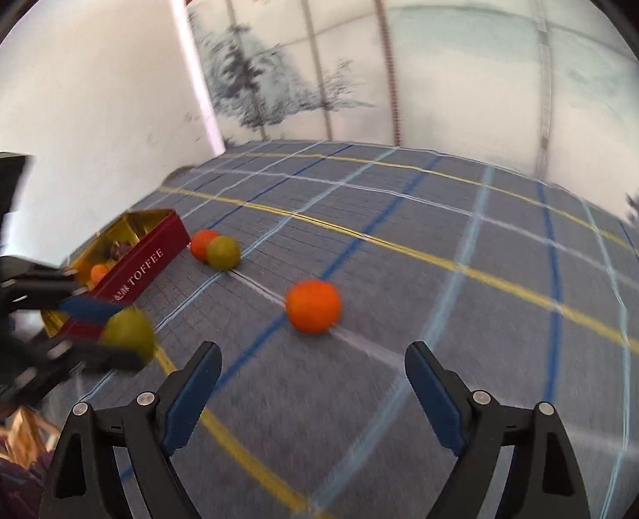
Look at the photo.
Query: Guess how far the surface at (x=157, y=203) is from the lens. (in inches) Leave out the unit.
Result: 20.2
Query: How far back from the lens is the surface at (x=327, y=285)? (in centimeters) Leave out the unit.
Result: 18.3
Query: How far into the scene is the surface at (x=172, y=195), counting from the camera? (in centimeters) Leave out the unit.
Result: 52.8
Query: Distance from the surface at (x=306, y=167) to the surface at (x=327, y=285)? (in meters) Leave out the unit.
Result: 0.353
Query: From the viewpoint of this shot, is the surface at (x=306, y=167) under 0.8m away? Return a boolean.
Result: True
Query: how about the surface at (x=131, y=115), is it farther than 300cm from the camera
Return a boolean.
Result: False
